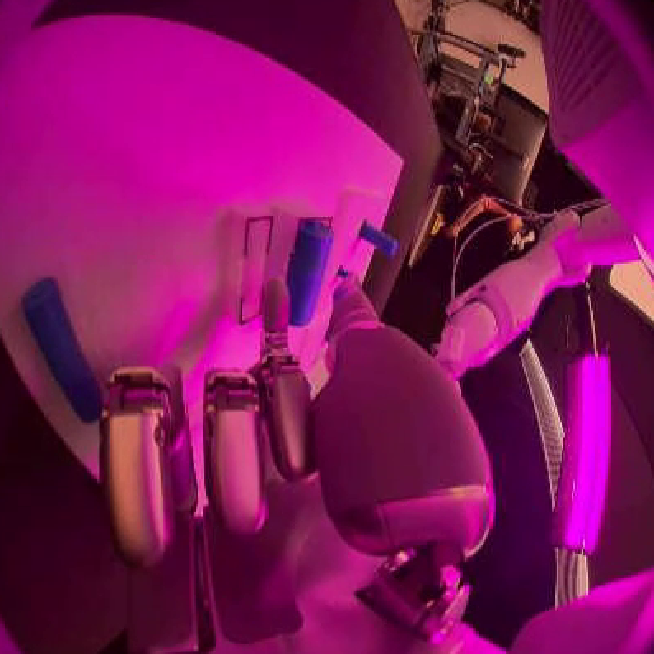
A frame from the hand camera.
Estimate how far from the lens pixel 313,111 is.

0.117 metres

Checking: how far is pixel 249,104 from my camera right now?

0.083 metres

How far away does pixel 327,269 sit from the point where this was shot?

0.217 metres

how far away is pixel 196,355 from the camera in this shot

0.123 metres

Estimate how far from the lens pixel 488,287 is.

0.353 metres

